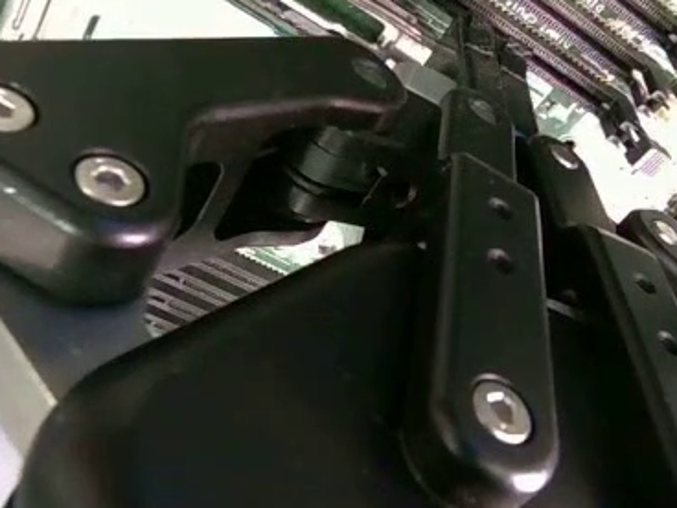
The distance from the camera to the surface at (109, 81) is 89 millimetres.
The surface at (172, 70) lies at roughly 96 millimetres from the camera.
The surface at (96, 118) is at a depth of 83 millimetres.
The surface at (151, 87) is at a depth of 92 millimetres.
The surface at (646, 151) appears at a camera distance of 148 millimetres.
From the camera's viewpoint, the farther of the surface at (471, 243) and the surface at (398, 133) is the surface at (398, 133).
